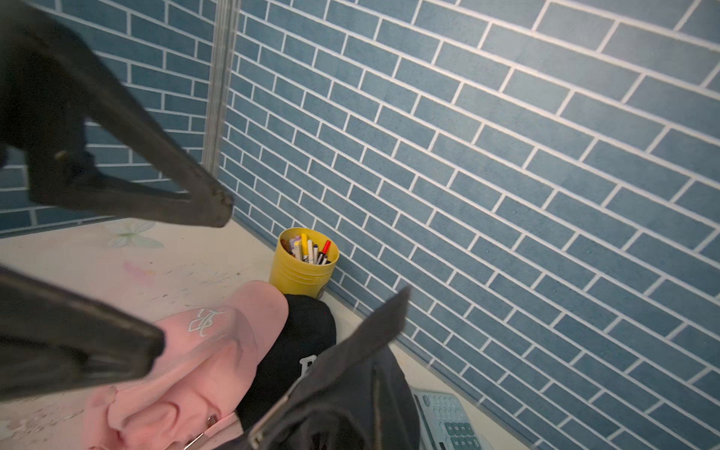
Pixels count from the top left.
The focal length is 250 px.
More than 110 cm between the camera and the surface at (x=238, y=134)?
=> No
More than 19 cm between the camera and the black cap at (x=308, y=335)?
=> Yes
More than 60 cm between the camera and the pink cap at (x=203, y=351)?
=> No
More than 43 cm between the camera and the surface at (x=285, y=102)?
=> Yes
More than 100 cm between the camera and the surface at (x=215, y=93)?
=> No
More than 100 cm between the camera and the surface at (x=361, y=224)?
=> No
